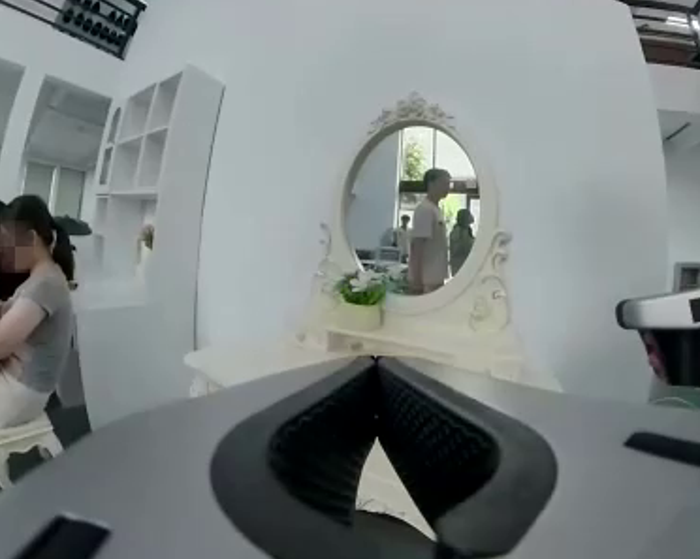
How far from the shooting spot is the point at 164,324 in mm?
1340

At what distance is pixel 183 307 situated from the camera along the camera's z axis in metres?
1.419

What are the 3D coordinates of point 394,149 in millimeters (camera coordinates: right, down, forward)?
(151, -455, 917)

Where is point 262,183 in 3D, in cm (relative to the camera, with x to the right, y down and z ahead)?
(-39.2, -40.8, 118.2)

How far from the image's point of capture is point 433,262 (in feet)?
2.955

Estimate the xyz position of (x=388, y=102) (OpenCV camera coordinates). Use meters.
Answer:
(0.129, -0.627, 0.876)

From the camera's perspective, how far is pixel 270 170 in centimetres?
115.8

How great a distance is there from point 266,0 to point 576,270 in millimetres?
2039

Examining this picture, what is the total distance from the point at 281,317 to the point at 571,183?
114.5 centimetres

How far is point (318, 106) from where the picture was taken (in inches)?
40.02

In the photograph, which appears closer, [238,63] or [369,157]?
[369,157]

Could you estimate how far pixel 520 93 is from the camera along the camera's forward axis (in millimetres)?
676

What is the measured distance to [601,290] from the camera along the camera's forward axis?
654mm

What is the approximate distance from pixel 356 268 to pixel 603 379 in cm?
87.2

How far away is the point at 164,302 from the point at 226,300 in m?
0.321

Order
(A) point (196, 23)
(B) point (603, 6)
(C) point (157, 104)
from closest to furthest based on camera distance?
(B) point (603, 6)
(C) point (157, 104)
(A) point (196, 23)

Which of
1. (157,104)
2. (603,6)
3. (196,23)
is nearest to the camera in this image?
(603,6)

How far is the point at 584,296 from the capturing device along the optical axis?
26.70 inches

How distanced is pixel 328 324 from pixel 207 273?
0.834 m

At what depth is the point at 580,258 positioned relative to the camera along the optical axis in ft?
2.202

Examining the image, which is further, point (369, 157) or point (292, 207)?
point (292, 207)

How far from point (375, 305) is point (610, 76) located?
1091 mm

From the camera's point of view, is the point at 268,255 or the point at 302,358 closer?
the point at 302,358
